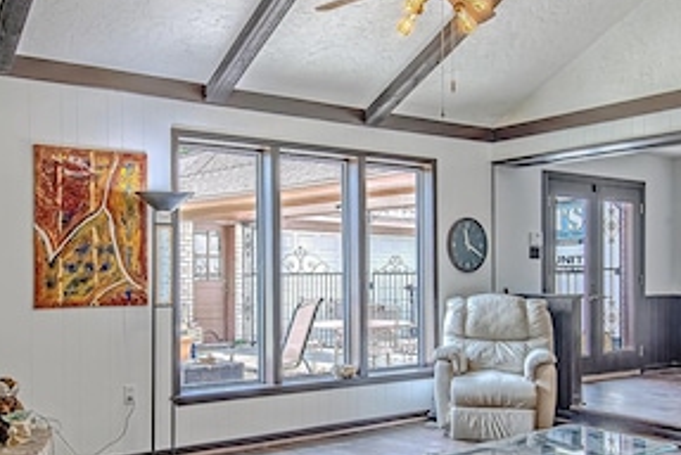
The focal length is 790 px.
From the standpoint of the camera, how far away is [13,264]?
476 cm

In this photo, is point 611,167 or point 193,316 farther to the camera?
point 611,167

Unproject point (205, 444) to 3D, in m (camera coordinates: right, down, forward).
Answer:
(-0.98, 1.57, 5.51)

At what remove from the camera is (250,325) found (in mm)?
6084

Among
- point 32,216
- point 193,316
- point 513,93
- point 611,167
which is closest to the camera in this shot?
point 32,216

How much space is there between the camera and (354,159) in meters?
6.66

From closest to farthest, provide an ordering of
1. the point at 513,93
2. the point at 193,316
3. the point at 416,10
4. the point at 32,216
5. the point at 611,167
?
the point at 416,10, the point at 32,216, the point at 193,316, the point at 513,93, the point at 611,167

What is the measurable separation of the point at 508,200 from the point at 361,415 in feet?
8.74

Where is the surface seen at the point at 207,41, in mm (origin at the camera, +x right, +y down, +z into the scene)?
(-900, -1235, 5303)

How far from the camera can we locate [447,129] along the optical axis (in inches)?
286

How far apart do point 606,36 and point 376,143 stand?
6.55ft

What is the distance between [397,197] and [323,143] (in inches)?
41.7

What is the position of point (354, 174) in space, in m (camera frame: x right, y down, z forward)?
(0.10, -0.44, 6.68)

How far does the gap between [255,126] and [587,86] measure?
2.83 metres

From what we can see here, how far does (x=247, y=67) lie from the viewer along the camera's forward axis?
218 inches

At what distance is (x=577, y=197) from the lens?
28.6 feet

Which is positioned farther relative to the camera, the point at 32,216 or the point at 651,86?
the point at 651,86

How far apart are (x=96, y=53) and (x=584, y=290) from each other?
5.84m

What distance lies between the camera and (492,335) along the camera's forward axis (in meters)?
6.63

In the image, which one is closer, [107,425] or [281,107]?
[107,425]

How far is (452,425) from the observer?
19.7 ft

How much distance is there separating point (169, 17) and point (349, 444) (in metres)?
3.30

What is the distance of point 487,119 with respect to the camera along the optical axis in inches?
297
